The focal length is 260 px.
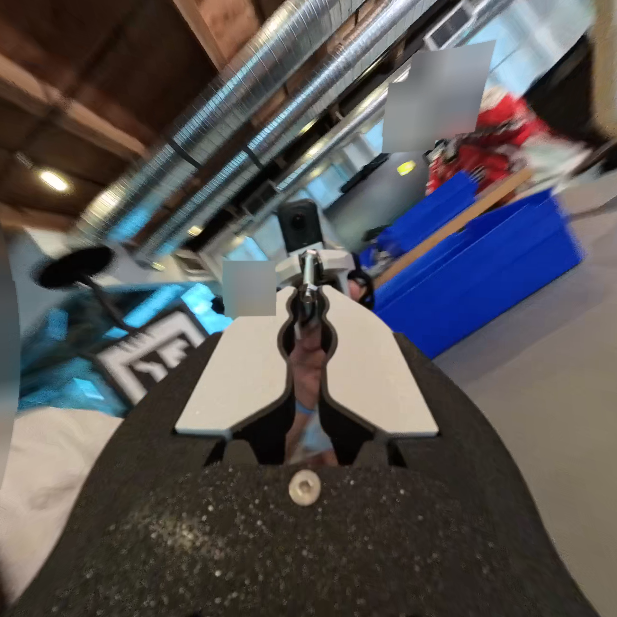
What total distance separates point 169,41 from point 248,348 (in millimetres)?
3371

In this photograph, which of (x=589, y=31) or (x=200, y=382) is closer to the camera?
(x=200, y=382)

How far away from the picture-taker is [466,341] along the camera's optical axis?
34.8cm

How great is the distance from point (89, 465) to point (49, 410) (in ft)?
0.39

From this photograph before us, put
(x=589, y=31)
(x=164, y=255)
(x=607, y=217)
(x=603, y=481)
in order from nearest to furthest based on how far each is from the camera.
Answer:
(x=603, y=481) < (x=607, y=217) < (x=589, y=31) < (x=164, y=255)

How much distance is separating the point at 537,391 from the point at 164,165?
3236mm

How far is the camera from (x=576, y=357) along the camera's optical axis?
0.22 m

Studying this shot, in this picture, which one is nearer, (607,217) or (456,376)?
(456,376)

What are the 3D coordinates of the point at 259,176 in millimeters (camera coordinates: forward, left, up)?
(4370, 822, 2232)

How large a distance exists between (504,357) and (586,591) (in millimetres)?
197

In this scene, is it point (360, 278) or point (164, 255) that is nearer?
point (360, 278)

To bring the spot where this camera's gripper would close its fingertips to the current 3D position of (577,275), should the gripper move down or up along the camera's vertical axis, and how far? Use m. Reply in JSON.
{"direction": "up", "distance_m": 0.030}

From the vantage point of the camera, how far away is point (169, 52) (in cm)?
229.8

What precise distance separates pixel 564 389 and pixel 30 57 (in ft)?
10.54

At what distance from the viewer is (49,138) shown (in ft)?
7.48

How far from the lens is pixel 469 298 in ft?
1.13

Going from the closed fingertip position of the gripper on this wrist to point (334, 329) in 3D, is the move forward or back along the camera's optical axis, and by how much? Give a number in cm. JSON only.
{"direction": "back", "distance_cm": 4.8}

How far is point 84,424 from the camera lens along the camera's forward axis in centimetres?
40.8

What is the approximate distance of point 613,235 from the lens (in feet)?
1.10

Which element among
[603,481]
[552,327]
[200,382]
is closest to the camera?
[200,382]

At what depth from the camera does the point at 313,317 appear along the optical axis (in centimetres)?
23.5

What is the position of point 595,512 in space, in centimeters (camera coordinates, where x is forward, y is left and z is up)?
(13.2, -14.7, -10.4)

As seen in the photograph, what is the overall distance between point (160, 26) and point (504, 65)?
513.8 centimetres

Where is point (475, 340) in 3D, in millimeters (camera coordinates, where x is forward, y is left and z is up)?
(337, -217, -42)

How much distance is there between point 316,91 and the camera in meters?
2.96

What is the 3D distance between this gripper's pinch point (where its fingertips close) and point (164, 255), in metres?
4.33

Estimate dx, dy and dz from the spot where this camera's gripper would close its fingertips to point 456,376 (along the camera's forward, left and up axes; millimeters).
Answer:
(156, -171, -88)
